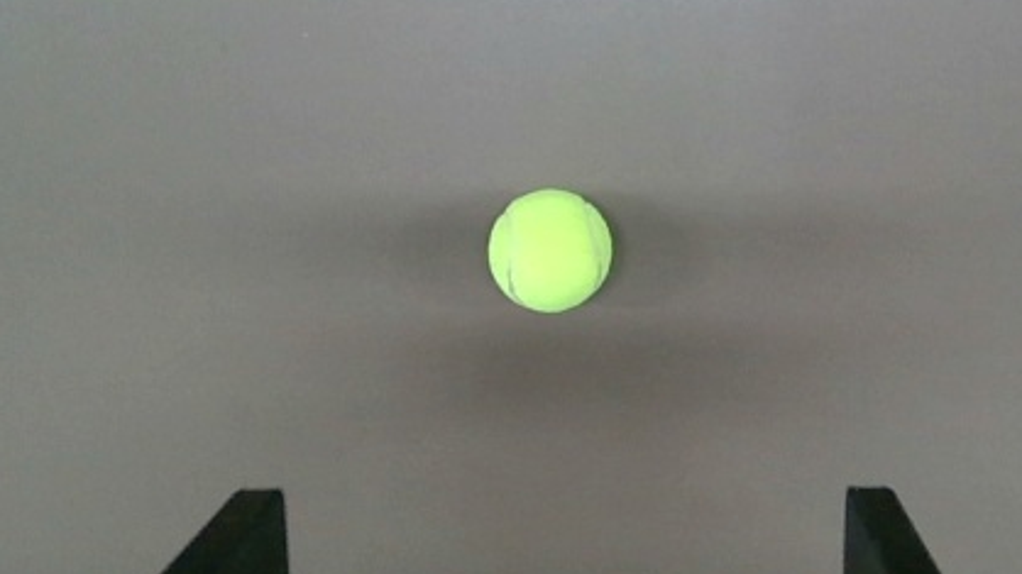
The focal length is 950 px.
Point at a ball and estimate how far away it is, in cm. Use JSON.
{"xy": [553, 252], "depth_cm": 47.5}
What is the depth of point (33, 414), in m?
0.531
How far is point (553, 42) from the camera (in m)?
0.508
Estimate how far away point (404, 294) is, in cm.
52.5
